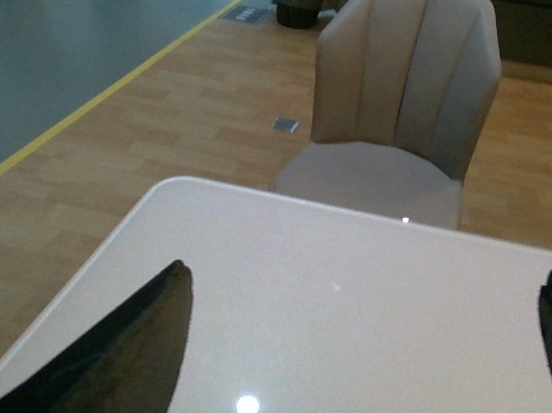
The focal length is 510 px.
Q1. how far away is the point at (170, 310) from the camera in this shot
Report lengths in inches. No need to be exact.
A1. It's 4 inches away.

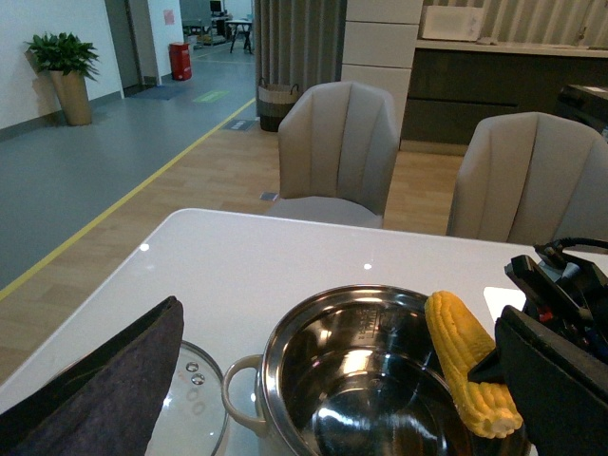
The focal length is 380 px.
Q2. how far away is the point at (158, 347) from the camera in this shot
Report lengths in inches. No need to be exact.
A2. It's 3 inches away.

